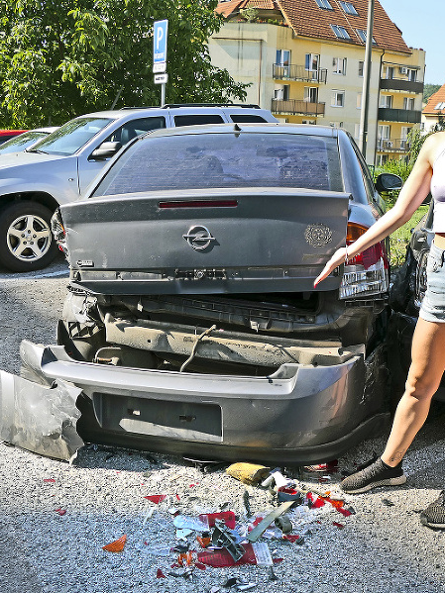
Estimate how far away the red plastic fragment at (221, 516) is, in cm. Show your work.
Endpoints: (200, 520), (235, 516)
Real size ≈ 14.9 cm
Apparent size = √((235 − 200)² + (520 − 516)²) = 35 px
Focal length ≈ 740 px
Distance = focal length × real size ÷ apparent size = 740 × 14.9 ÷ 35 = 315.0 cm
